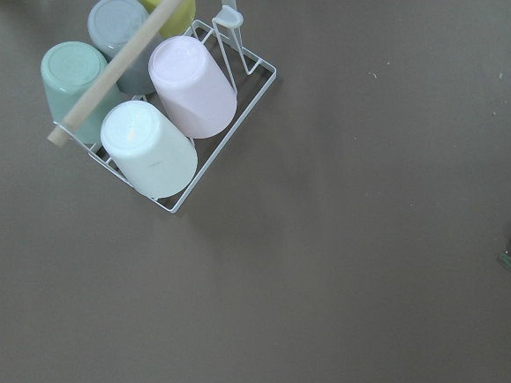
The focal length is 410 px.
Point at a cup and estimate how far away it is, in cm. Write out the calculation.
Location: (198, 96)
Opposite edges: (161, 42), (220, 132)
Apparent size = sqrt((220 - 161)^2 + (132 - 42)^2) = 108 px
True size: about 10.0 cm
Distance from the camera = focal length * true size / apparent size = 410 * 10.0 / 108 = 38.0 cm
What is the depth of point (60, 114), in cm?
39.9
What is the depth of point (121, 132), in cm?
35.5
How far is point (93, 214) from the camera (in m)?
0.503
